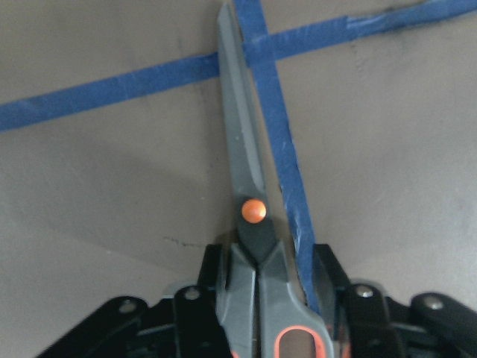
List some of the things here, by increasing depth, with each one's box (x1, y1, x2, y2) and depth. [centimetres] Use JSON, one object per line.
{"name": "blue tape", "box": [235, 0, 319, 312], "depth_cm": 13.8}
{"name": "blue tape", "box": [0, 0, 477, 131], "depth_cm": 13.9}
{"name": "gray scissors", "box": [216, 4, 334, 358], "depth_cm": 15.8}

